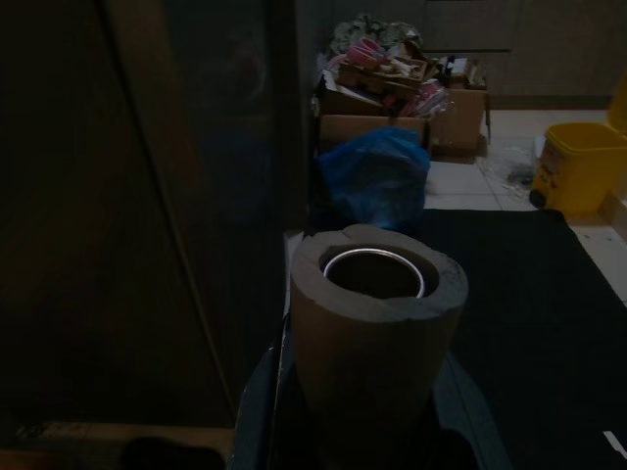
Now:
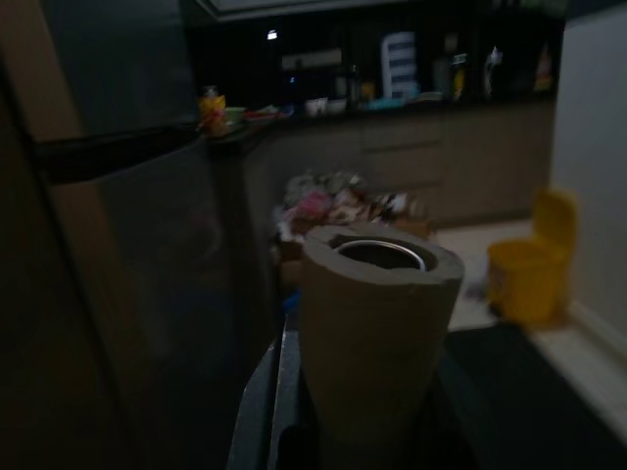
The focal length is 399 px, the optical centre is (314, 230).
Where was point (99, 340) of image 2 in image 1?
[143, 142]
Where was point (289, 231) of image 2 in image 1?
[333, 81]
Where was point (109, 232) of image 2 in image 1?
[155, 4]
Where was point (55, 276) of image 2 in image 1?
[92, 57]
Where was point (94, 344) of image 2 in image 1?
[138, 146]
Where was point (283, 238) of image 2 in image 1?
[328, 86]
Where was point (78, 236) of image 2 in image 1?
[118, 5]
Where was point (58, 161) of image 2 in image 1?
out of view
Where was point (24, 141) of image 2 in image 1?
out of view
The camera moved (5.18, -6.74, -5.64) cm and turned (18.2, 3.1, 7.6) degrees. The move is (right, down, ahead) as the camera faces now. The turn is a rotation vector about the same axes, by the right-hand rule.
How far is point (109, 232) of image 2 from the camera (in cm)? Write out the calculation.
Match in image 1: (155, 4)
Lens distortion: small
With the camera's turn undone = (155, 4) rotated by (-18.2, -3.1, -7.6) degrees = (130, 168)
Shift in y = 168 - 232 = -64 px
Pixels from centre = 168 - 230 = -62 px
Depth = (focal length * move down - pixels from centre * move ahead) / shift = (399 * (-6.74) - (-62) * (-5.64)) / (-64) = (-2689.26 - 349.68) / (-64) = -3038.94 / (-64) = 47.5 cm
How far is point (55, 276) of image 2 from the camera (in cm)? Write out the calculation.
Match in image 1: (92, 57)
Lens distortion: small
With the camera's turn undone = (92, 57) rotated by (-18.2, -3.1, -7.6) degrees = (68, 220)
Shift in y = 220 - 276 = -56 px
Pixels from centre = 220 - 230 = -10 px
Depth = (focal length * move down - pixels from centre * move ahead) / shift = (399 * (-6.74) - (-10) * (-5.64)) / (-56) = (-2689.26 - 56.4) / (-56) = -2745.66 / (-56) = 49.0 cm
